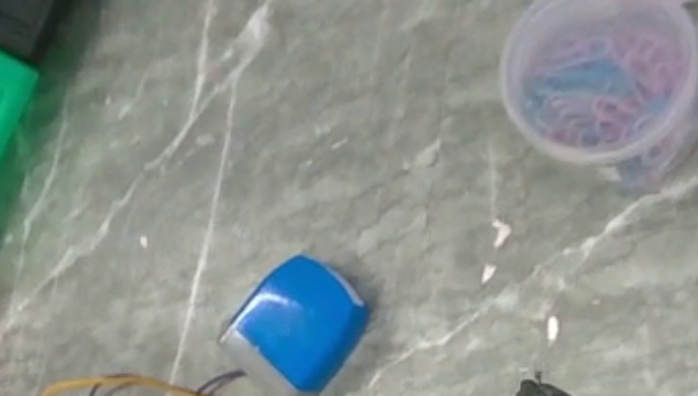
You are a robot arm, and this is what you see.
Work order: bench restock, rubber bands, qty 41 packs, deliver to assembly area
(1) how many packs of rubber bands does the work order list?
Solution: 41 packs
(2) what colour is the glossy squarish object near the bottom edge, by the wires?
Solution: Blue
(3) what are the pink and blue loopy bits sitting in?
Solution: A clear round plastic tub
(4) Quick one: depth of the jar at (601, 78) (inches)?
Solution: roughly 11.4 inches
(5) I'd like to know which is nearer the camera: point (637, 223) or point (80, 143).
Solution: point (637, 223)
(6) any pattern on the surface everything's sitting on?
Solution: It's grey with pale, marble-like veins running across it.
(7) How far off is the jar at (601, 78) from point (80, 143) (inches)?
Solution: roughly 10.1 inches
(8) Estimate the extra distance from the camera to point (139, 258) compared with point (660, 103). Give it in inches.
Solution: roughly 4.9 inches
